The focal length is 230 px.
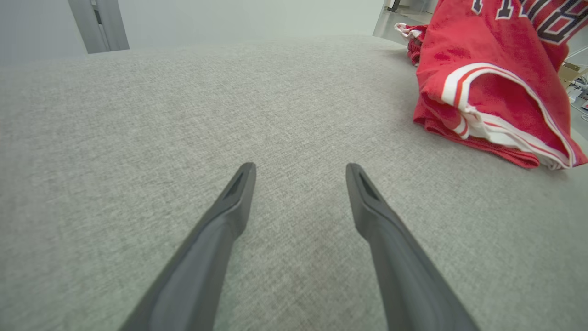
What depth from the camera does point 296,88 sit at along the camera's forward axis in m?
0.210

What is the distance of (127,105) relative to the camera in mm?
145

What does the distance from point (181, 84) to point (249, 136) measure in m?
0.083

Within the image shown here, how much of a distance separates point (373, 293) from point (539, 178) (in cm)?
19.8

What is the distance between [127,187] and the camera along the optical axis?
100 mm

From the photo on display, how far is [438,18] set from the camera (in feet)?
0.761

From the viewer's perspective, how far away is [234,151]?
0.431 ft

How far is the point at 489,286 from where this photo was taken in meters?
0.102

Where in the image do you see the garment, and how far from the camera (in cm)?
(487, 88), 19.6 cm

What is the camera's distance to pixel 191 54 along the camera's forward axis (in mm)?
228

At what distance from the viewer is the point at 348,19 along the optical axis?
878mm

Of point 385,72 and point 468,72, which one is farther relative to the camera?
point 385,72

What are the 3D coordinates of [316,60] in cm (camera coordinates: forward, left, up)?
(28.0, -2.7, 12.1)

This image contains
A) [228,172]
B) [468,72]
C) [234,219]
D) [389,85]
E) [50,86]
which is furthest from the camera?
[389,85]

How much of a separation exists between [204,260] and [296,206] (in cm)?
5.6

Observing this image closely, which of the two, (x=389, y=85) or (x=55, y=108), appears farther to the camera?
(x=389, y=85)

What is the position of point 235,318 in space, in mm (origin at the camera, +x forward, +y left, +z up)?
(75, 20, -55)

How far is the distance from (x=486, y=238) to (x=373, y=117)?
119 millimetres
